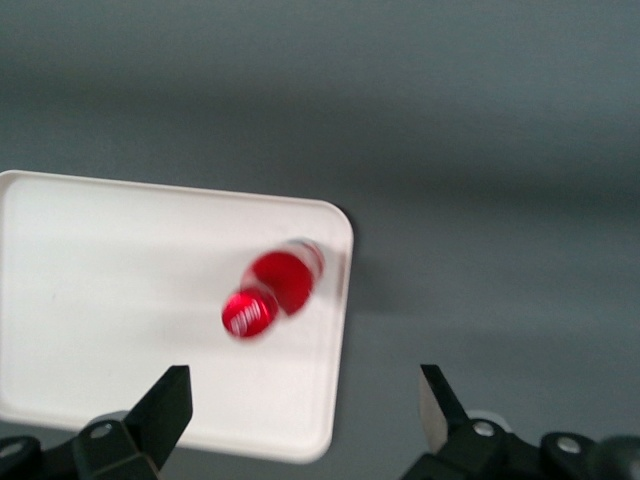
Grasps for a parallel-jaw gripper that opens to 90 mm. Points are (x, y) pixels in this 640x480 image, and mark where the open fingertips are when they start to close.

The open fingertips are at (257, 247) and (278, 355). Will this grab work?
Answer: Yes

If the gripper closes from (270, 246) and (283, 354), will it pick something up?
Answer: Yes

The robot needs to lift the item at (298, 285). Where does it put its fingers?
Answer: [[238, 265], [300, 317]]

